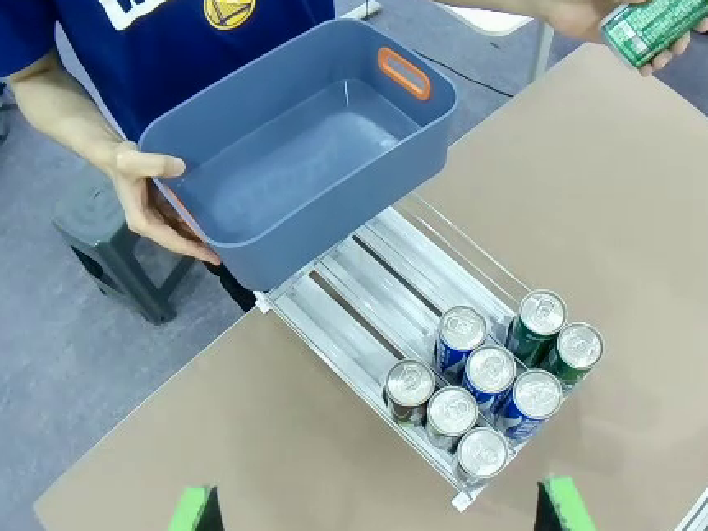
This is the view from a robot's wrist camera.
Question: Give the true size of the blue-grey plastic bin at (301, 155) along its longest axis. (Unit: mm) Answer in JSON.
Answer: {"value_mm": 295}

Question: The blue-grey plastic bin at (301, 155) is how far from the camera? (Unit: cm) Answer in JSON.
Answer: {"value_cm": 64}

